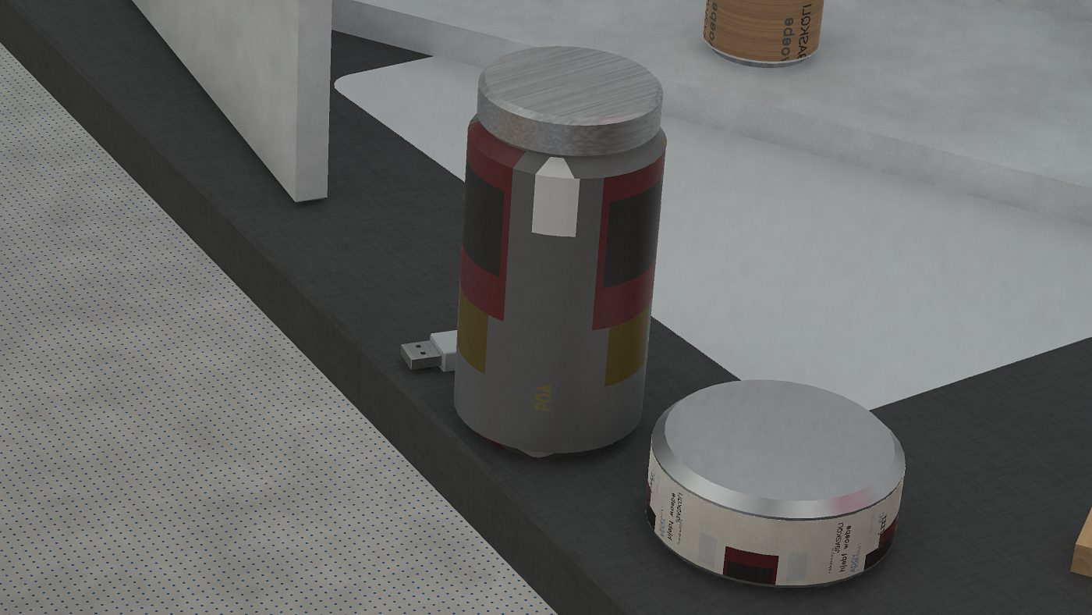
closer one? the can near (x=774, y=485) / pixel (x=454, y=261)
can near (x=774, y=485)
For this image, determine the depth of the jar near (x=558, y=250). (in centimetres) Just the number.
89
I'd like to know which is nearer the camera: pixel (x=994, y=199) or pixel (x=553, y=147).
pixel (x=553, y=147)
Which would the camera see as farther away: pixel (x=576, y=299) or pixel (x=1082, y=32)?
pixel (x=1082, y=32)
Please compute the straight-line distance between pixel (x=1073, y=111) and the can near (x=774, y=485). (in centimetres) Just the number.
39
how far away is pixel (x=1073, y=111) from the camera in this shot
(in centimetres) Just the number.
119
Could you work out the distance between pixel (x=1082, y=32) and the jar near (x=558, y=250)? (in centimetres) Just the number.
47
